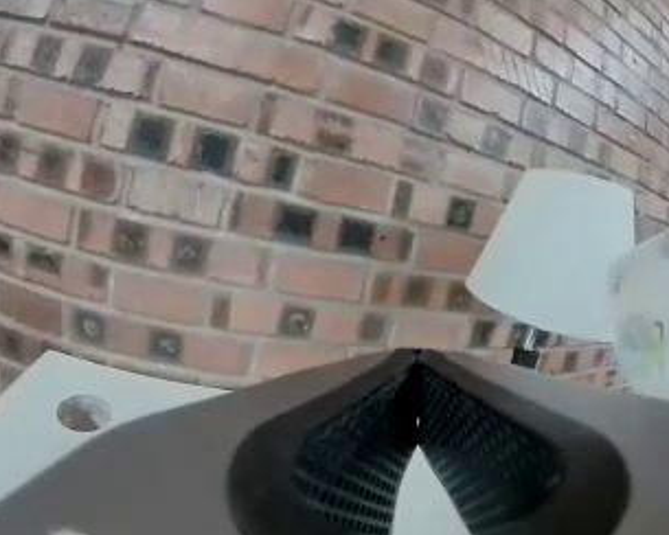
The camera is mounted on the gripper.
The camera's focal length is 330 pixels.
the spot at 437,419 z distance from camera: 10 cm
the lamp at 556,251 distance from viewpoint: 29 cm
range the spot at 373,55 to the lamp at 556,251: 32 cm
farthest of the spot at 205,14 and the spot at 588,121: the spot at 588,121
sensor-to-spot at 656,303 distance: 11 cm
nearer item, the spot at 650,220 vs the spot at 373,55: the spot at 373,55
